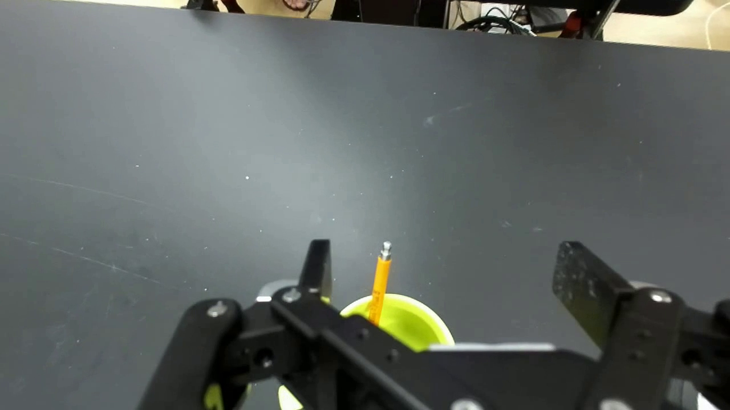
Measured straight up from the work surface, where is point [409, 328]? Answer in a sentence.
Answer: Measured up from the work surface, point [409, 328] is at 7.4 centimetres.
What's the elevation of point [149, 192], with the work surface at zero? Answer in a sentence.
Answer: Point [149, 192] is 0.0 centimetres above the work surface.
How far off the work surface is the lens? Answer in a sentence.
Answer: The lens's height over the work surface is 36.9 centimetres.
